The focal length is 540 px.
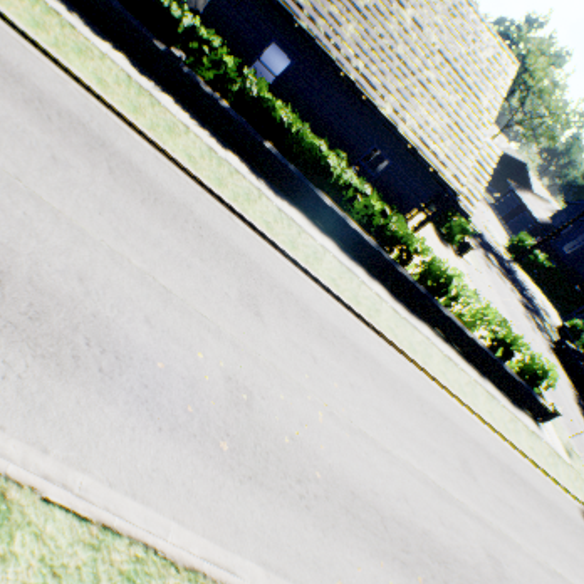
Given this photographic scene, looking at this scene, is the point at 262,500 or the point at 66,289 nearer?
the point at 66,289

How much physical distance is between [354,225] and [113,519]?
13440 mm

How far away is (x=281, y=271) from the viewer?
535 inches

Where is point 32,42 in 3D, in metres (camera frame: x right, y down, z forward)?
(-5.54, -5.31, 11.05)

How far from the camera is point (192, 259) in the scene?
1074 cm

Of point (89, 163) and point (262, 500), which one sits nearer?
point (262, 500)

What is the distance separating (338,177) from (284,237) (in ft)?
12.5

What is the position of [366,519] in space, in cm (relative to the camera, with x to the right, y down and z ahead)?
(133, 416, 994)

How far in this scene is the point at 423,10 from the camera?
19.9m

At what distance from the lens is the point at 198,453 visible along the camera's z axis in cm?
774

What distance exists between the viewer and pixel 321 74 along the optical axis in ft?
58.7

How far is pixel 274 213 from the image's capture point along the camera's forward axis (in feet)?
50.0

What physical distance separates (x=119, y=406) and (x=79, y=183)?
4440 millimetres

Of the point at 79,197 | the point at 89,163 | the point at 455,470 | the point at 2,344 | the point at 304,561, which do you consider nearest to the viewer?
the point at 2,344

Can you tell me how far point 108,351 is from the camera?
24.8 feet

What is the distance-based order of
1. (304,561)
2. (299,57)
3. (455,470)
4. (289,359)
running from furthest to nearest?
(299,57)
(455,470)
(289,359)
(304,561)

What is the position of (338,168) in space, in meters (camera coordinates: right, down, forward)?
(1.38, -3.86, 17.02)

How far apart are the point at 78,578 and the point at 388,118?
1679 cm

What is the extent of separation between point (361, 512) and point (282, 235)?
7.52 m

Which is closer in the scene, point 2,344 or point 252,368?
point 2,344

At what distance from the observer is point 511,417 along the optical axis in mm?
20675

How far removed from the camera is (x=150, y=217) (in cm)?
1049

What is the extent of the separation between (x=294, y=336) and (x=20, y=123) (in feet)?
22.6
